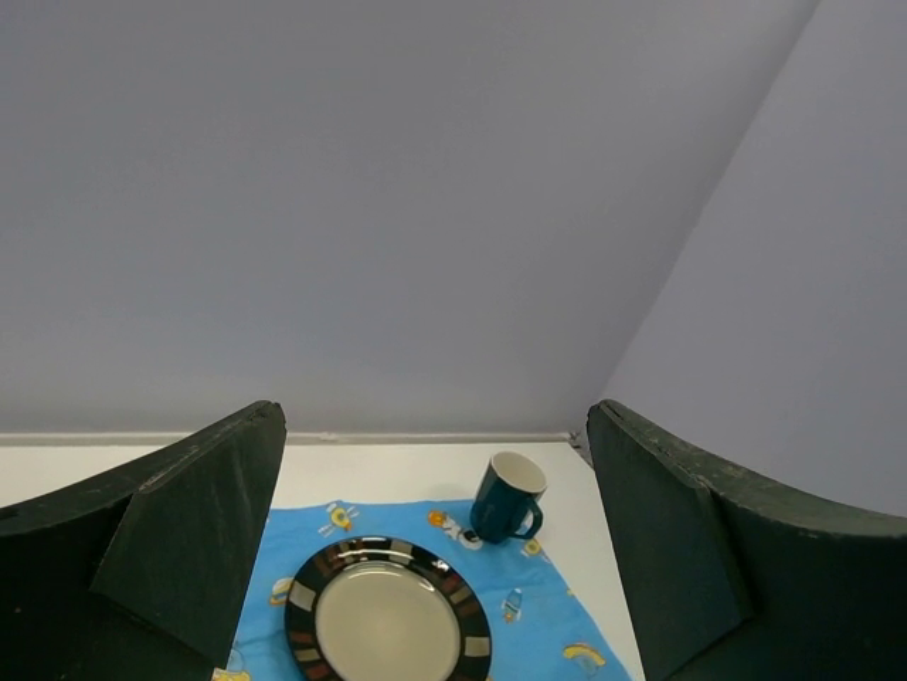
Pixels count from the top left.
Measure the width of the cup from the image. 9.0 centimetres
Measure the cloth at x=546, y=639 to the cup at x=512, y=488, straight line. 17.9 centimetres
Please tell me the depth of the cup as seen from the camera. 71.7 centimetres
